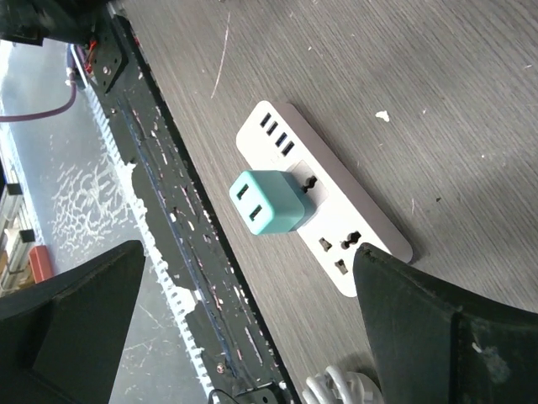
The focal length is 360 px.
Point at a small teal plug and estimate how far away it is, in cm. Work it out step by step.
Location: (271, 201)
Edge pixels: (247, 170), (291, 230)
Span in the image = √((291 - 247)² + (230 - 170)²) = 74 px
Actual span ≈ 5.1 cm
Depth = focal length × actual span / span in the image = 360 × 5.1 / 74 = 24.8 cm
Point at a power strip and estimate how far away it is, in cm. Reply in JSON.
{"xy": [280, 145], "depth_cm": 27.4}
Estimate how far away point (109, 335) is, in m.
0.116
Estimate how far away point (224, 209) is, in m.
0.368
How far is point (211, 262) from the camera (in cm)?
38.8
